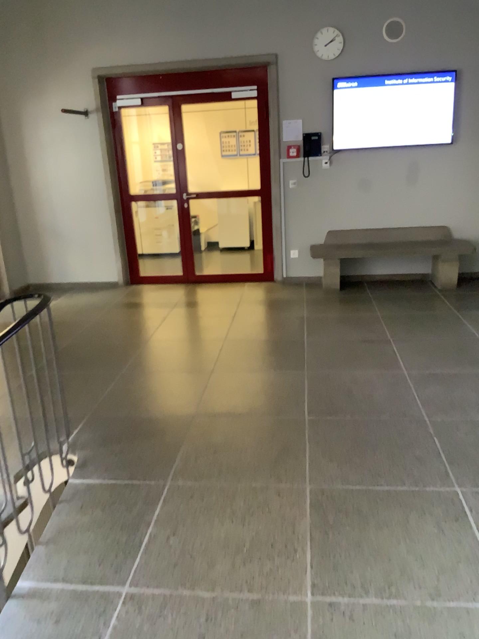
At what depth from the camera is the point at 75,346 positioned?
4.59 m

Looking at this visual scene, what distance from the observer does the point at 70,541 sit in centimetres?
227

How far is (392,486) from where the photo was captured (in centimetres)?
252

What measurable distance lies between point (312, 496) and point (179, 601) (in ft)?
2.61

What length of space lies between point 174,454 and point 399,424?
50.5 inches

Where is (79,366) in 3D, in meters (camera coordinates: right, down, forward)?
(-1.23, 0.42, 4.14)

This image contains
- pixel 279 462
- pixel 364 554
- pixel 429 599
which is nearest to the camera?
pixel 429 599

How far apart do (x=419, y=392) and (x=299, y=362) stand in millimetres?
942

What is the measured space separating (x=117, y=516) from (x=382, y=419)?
1.59m

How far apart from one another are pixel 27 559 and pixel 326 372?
7.56 feet

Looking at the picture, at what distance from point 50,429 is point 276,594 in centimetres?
129

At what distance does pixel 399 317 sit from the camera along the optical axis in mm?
4879

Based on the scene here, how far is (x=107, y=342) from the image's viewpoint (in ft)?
15.3

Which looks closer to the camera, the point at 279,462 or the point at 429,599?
the point at 429,599

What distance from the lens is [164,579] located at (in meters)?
2.06

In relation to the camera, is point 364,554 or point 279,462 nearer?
point 364,554

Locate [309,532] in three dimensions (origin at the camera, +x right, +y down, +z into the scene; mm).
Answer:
(300, 927, 2264)

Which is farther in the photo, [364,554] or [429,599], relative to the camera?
[364,554]

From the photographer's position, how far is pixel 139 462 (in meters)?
2.84

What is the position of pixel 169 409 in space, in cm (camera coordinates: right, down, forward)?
(-44, 62, 341)

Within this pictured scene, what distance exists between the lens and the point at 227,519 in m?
2.37

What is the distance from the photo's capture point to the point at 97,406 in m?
3.48

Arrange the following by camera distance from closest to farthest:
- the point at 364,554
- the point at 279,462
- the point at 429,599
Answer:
1. the point at 429,599
2. the point at 364,554
3. the point at 279,462
